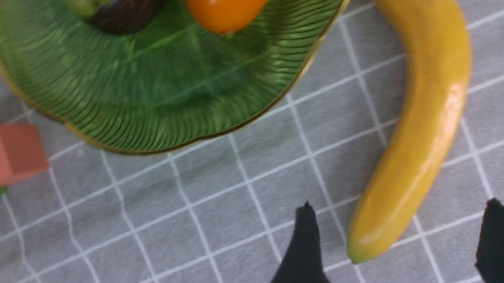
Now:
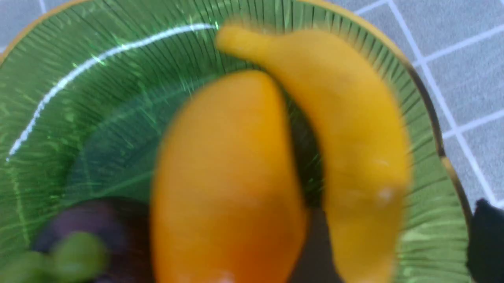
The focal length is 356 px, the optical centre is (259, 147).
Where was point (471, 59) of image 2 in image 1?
out of view
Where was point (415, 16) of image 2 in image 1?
out of view
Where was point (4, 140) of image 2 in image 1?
out of view
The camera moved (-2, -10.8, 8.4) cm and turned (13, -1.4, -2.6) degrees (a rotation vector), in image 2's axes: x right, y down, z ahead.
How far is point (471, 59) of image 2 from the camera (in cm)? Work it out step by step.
Same point in image 1: out of view, so can't triangulate
Depth ≈ 18.2 cm
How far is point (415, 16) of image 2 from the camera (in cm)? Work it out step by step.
Same point in image 1: out of view, so can't triangulate
Depth ≈ 19.2 cm
